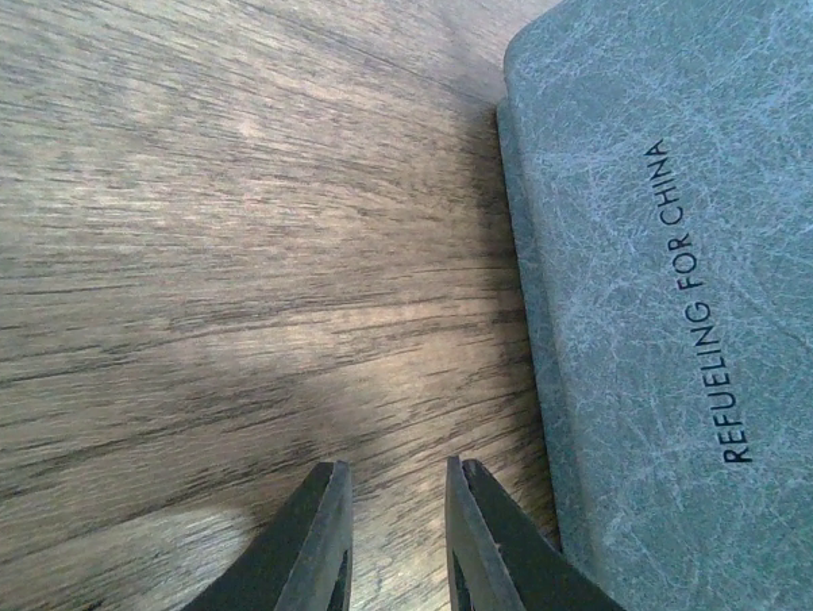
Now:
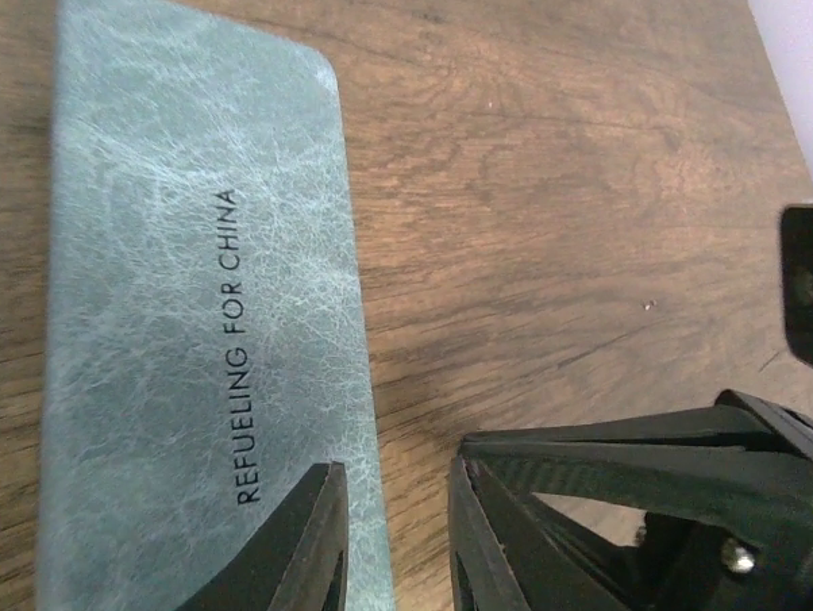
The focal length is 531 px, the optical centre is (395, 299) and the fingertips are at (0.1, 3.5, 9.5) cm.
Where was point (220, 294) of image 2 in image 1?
[668, 252]
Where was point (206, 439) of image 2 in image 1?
[678, 396]
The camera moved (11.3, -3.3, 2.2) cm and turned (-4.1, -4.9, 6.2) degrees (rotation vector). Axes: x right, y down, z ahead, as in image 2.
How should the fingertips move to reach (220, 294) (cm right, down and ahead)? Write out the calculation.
In image 1: (668, 252)
Lens distortion: small
Corrected for the turn = (668, 252) rotated by (4.1, 4.9, -6.2) degrees = (722, 176)
Disparity in x = 722 − 220 = 502 px
Pixels from centre = 722 − 395 = 327 px
Depth = (focal length × move right − pixels from centre × move ahead) ÷ disparity = (531 × 11.3 − 327 × 2.2) ÷ 502 = (6000.3 − 719.4) ÷ 502 = 5280.9 ÷ 502 = 10.5 cm
Right of the camera = (x − centre x) × depth ÷ focal length = (220 − 395) × 10.5 ÷ 531 = -3.5 cm
Down from the camera = (y − centre y) × depth ÷ focal length = (294 − 299) × 10.5 ÷ 531 = -0.1 cm
From the fingertips = (right, down, depth) − fingertips = (-3.5, -0.1, 10.5) − (0.1, 3.5, 9.5) = (-3.6, -3.6, 1.0) cm
Would the fingertips close on that exact spot? no
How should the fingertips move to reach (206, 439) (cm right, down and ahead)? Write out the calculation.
In image 1: (678, 396)
Lens distortion: small
Corrected for the turn = (678, 396) rotated by (4.1, 4.9, -6.2) degrees = (744, 326)
Disparity in x = 744 − 206 = 538 px
Pixels from centre = 744 − 395 = 349 px
Depth = (focal length × move right − pixels from centre × move ahead) ÷ disparity = (531 × 11.3 − 349 × 2.2) ÷ 538 = (6000.3 − 767.8) ÷ 538 = 5232.5 ÷ 538 = 9.7 cm
Right of the camera = (x − centre x) × depth ÷ focal length = (206 − 395) × 9.7 ÷ 531 = -3.5 cm
Down from the camera = (y − centre y) × depth ÷ focal length = (439 − 299) × 9.7 ÷ 531 = 2.6 cm
From the fingertips = (right, down, depth) − fingertips = (-3.5, 2.6, 9.7) − (0.1, 3.5, 9.5) = (-3.6, -0.9, 0.2) cm
Would the fingertips close on that exact spot? maybe
